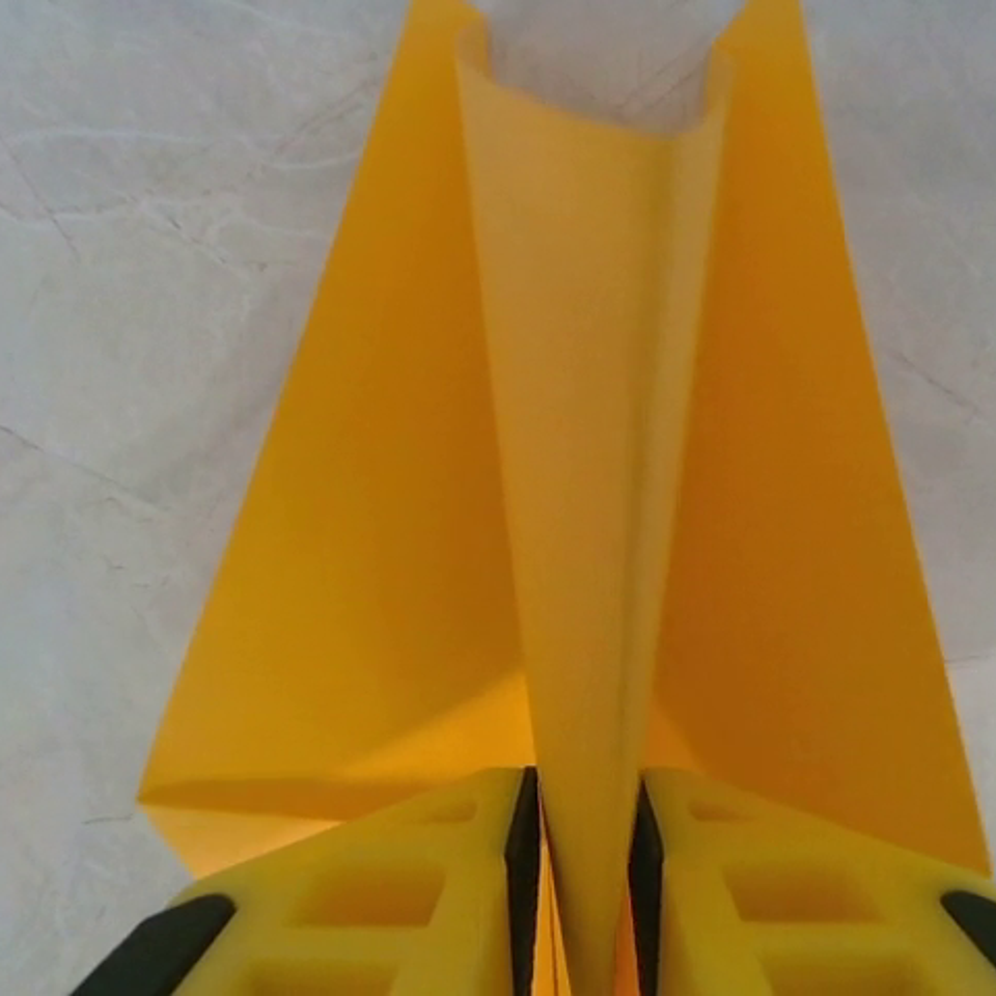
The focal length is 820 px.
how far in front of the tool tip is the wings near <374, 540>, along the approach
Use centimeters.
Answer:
3
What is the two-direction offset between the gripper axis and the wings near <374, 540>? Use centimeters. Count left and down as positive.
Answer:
(3, -2)
